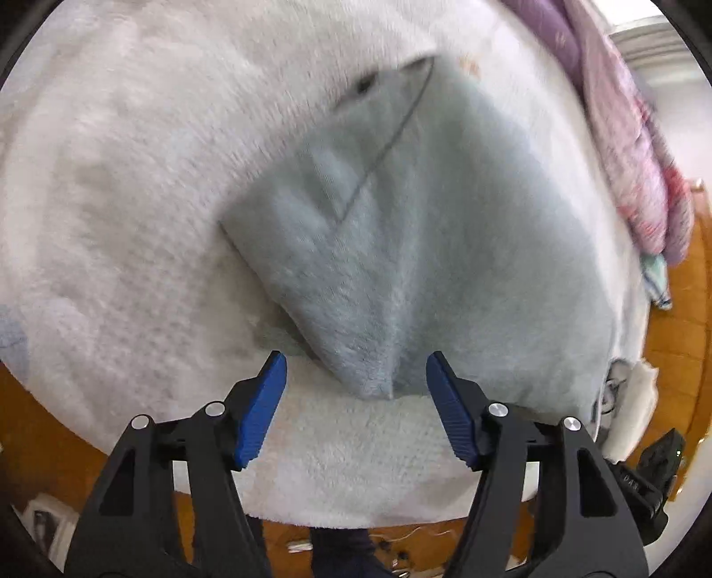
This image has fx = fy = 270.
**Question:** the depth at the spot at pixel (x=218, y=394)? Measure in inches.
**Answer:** The depth is 4.9 inches.

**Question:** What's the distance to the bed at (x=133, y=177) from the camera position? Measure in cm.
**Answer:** Approximately 10.2 centimeters.

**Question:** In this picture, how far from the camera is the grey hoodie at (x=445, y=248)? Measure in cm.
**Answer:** I'd say 13.3 centimeters.

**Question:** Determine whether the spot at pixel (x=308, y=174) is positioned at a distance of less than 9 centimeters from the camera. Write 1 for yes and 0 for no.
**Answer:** 0

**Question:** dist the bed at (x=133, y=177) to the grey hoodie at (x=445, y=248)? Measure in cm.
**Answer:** Somewhere around 17.2 centimeters.

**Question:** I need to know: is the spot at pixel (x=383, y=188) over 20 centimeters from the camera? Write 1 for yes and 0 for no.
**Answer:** 0

